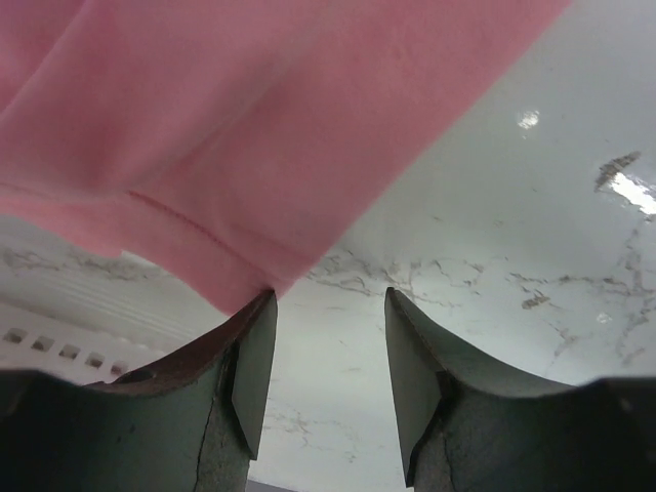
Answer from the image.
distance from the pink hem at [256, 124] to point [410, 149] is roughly 4.5 cm
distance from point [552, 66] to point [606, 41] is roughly 1.2 cm
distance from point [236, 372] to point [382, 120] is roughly 7.5 cm
